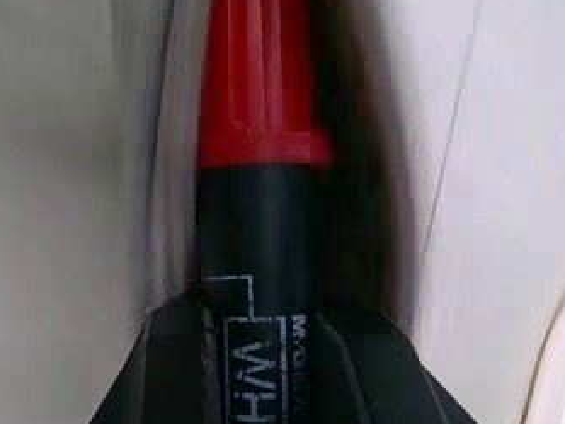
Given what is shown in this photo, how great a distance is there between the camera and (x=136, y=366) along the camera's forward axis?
2.95 inches

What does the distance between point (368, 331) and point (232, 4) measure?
0.045 meters

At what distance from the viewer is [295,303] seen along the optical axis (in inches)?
3.44

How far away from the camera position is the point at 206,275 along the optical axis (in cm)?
8.9

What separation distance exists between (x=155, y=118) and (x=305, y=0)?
1.01 inches

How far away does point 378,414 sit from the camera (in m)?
0.068

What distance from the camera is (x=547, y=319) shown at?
1.356ft

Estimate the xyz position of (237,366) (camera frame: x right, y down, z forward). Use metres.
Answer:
(-0.006, 0.020, 0.085)

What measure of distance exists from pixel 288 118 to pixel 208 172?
12mm

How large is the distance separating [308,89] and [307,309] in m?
0.029

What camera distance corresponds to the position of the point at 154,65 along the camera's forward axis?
0.093 m

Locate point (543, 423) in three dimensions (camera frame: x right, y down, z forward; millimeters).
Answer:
(141, 115, 375)

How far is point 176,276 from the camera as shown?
0.303 feet

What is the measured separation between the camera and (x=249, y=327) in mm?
86

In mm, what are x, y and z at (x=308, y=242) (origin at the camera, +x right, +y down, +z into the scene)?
(3, 4, 90)

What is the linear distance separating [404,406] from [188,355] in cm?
2.5

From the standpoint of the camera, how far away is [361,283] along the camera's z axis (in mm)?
104
